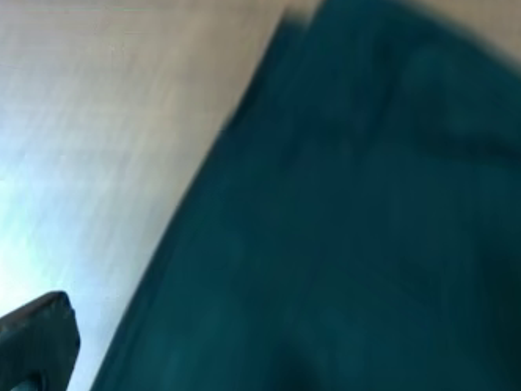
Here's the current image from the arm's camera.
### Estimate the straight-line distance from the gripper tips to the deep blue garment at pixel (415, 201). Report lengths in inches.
Approximately 5.0 inches

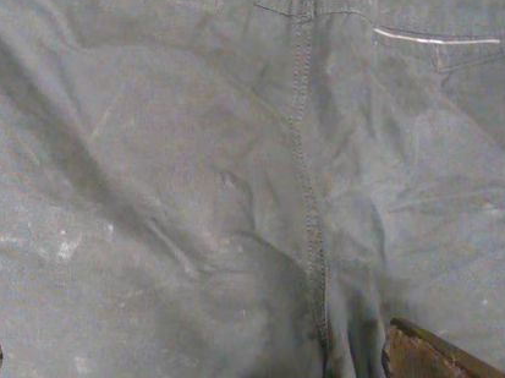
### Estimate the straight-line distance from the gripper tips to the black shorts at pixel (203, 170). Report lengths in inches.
Approximately 6.5 inches

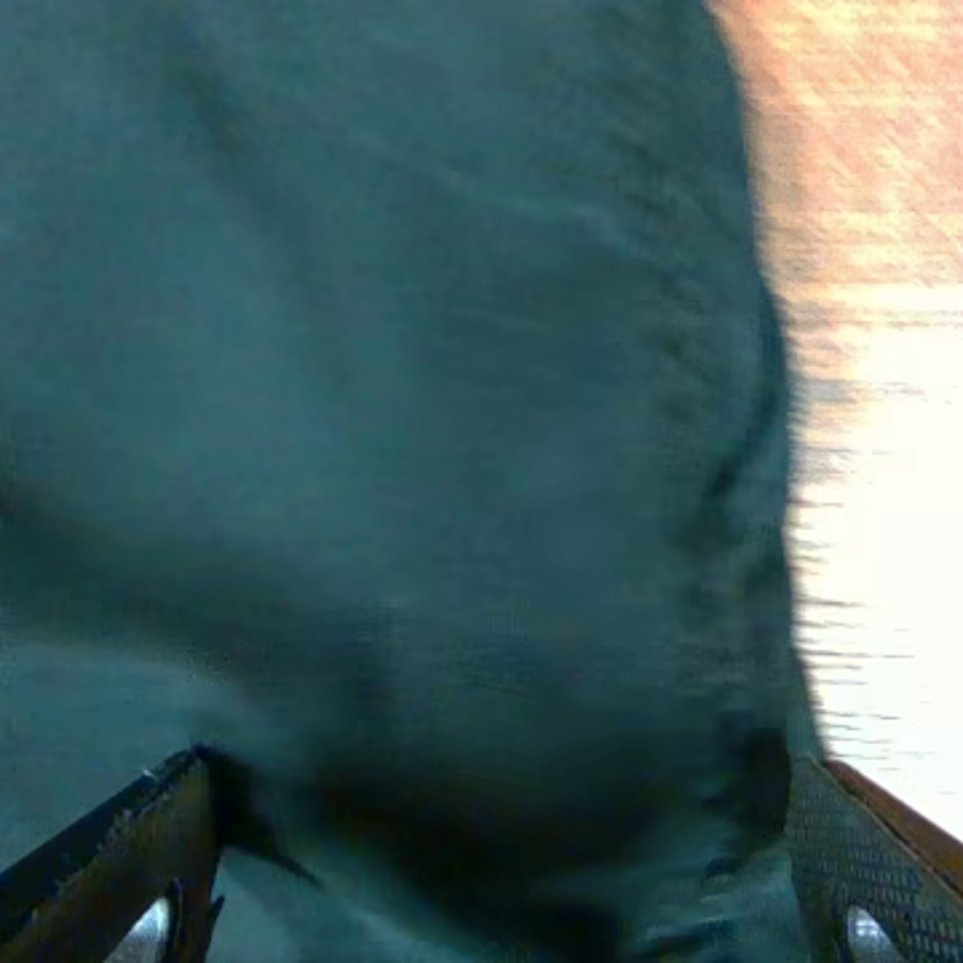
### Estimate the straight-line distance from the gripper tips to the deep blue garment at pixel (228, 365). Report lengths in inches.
Approximately 2.6 inches

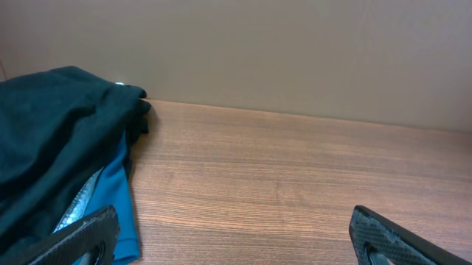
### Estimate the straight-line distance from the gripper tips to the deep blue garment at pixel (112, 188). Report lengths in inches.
Approximately 10.4 inches

